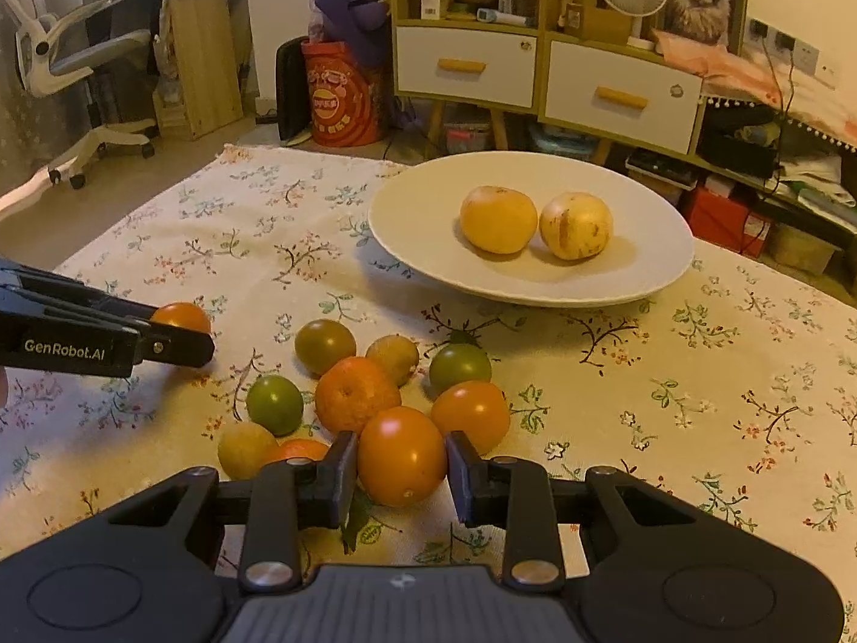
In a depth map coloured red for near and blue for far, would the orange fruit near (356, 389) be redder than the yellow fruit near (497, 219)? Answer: Yes
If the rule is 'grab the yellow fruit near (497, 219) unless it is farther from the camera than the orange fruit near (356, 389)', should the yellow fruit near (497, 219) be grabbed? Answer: No
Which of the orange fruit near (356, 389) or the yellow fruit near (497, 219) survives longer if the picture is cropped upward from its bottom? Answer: The yellow fruit
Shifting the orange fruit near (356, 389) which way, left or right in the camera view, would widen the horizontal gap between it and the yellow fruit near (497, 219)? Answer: Left
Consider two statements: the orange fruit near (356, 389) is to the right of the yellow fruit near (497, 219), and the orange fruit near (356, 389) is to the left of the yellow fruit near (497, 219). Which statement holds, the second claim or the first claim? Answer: The second claim
